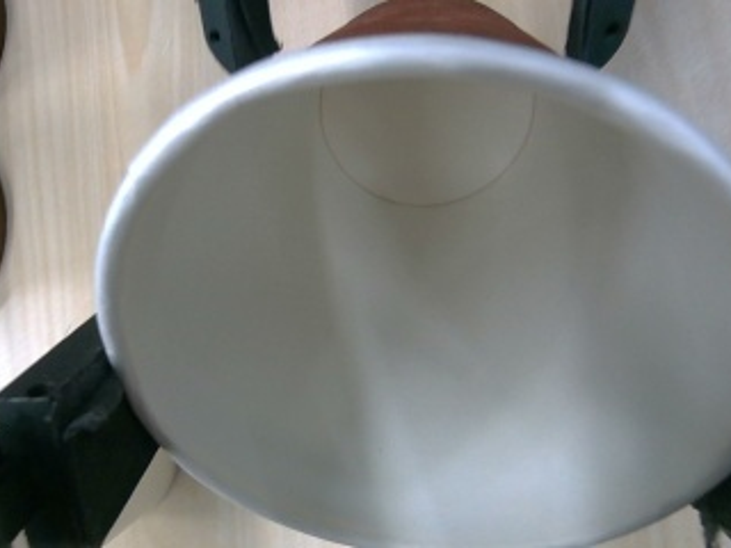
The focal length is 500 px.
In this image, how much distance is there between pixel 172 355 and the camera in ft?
0.21

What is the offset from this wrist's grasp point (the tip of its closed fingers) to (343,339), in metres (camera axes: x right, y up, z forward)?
(-0.011, -0.006, -0.020)

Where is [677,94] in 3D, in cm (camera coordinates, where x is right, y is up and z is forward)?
(10.2, 5.9, 16.4)

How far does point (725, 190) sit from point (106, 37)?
0.26m

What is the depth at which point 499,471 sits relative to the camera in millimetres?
77

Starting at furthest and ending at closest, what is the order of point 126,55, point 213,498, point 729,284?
1. point 126,55
2. point 213,498
3. point 729,284

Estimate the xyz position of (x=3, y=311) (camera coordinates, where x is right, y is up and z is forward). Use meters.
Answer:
(-0.172, -0.018, 0.227)

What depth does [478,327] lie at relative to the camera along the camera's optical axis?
0.305 feet

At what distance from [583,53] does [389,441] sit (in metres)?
0.07

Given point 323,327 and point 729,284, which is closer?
point 729,284

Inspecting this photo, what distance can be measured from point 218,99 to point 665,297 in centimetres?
5.8

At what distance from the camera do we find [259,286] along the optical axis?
0.269ft

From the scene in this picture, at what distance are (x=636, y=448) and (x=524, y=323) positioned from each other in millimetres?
27

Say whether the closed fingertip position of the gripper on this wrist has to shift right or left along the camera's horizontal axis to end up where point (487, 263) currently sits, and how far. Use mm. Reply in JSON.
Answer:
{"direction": "right", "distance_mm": 19}

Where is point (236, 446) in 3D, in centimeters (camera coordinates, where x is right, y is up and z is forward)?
(-1.9, -2.5, 7.2)

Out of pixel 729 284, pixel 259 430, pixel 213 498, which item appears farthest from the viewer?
pixel 213 498

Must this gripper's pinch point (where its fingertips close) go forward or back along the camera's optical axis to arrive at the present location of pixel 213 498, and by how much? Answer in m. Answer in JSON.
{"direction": "forward", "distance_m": 0.081}

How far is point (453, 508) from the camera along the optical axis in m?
0.08

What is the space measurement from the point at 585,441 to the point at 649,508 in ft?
0.04

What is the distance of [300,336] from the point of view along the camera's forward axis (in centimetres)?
8.7

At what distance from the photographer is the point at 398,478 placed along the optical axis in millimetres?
80

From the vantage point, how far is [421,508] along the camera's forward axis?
0.08m

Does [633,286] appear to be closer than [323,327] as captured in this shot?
Yes

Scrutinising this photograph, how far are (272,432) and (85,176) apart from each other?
196 mm

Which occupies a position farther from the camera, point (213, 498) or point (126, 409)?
point (213, 498)

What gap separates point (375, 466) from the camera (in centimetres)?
8.1

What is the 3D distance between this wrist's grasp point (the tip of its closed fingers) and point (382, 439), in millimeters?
37
